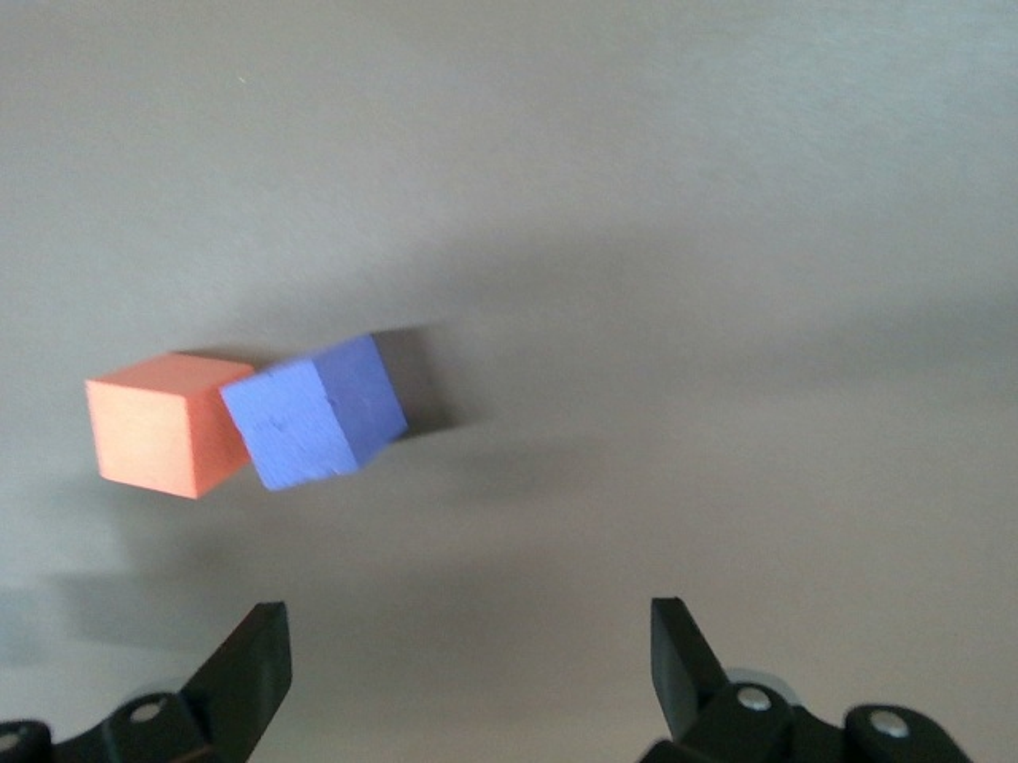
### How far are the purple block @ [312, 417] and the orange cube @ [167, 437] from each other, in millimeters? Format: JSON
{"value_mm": 91}

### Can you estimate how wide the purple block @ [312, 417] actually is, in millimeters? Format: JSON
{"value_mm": 80}

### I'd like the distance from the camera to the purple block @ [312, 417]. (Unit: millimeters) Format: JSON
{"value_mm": 295}

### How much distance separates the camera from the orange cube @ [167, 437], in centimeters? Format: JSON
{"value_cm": 32.3}

